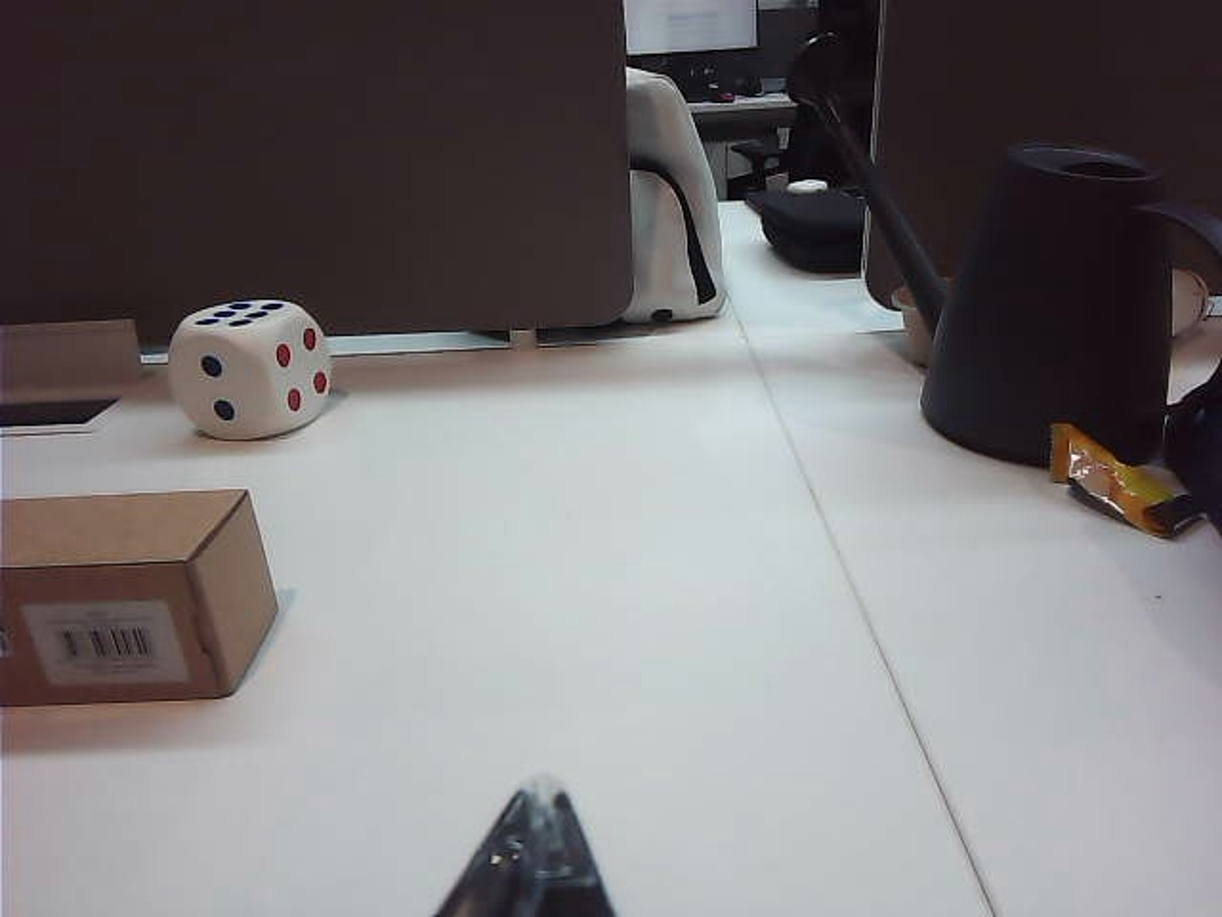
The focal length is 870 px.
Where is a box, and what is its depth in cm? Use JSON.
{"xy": [123, 593], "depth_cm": 34.5}
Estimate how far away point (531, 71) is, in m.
0.665
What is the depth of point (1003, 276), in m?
0.506
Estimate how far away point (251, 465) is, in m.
0.576
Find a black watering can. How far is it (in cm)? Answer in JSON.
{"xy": [1058, 304], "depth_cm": 49.0}
